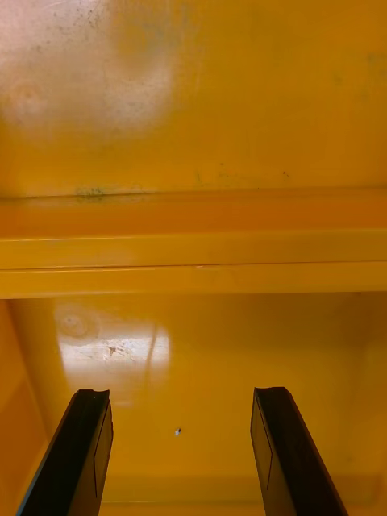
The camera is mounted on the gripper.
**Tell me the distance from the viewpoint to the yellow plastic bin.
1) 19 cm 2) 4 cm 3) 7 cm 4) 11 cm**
1)

